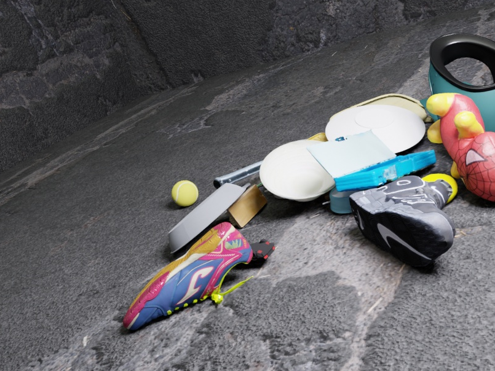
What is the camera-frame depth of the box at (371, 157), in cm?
110.3
